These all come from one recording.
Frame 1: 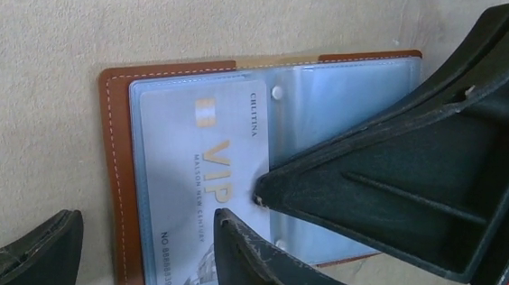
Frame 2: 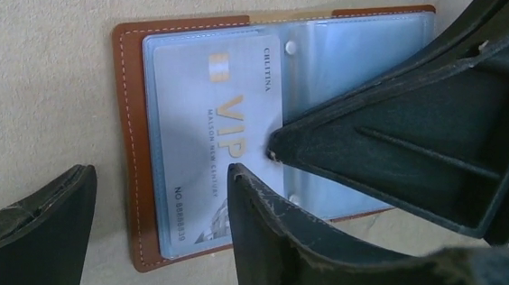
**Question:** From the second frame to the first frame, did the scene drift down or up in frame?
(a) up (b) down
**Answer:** (b) down

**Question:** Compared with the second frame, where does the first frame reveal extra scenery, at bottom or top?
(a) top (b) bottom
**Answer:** (a) top

